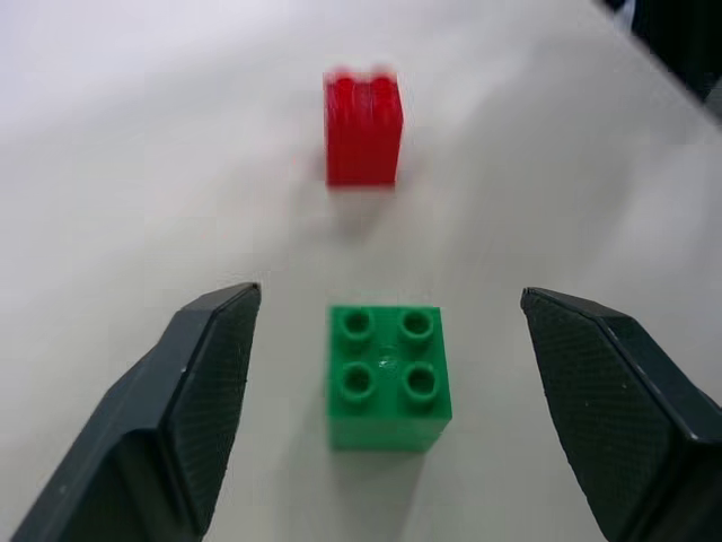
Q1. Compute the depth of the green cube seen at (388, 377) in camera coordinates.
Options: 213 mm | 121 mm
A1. 121 mm

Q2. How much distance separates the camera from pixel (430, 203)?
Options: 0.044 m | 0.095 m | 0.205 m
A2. 0.205 m

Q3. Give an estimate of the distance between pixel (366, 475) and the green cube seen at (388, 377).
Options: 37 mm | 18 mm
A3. 37 mm

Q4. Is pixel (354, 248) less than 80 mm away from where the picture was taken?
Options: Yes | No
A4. No

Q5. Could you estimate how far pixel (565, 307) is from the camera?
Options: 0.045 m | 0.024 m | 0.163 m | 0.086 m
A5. 0.086 m

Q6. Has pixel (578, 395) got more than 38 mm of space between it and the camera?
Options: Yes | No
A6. Yes

